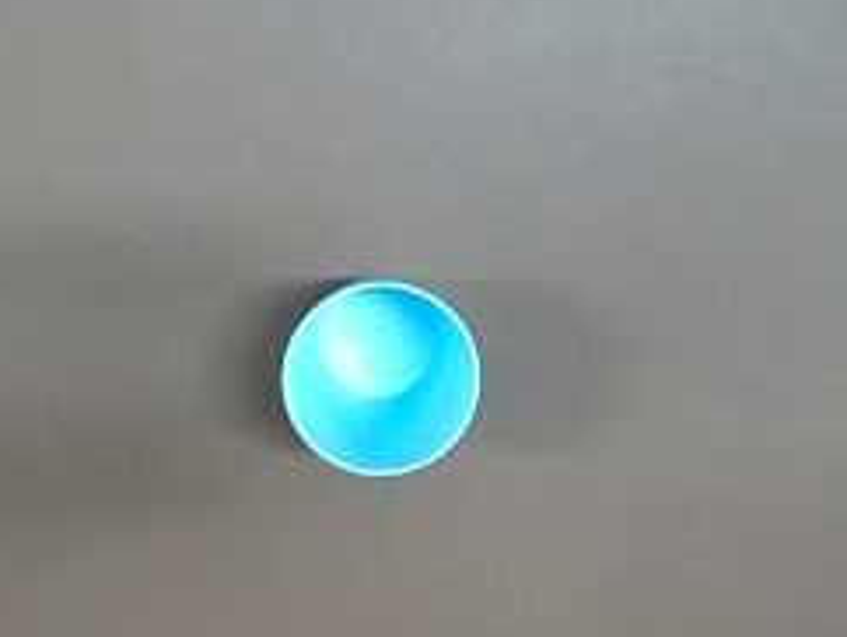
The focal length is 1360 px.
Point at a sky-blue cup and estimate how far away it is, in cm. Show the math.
Position in the image: (379, 372)
Endpoints: (281, 379), (481, 379)
Size in pixels = 481 - 281 = 200 px
Physical size ≈ 8.4 cm
Distance = focal length · physical size / size in pixels = 1360 · 8.4 / 200 = 57.1 cm
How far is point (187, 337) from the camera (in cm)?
60.8
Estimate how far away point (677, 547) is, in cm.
62.0
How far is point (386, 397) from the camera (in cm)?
59.8
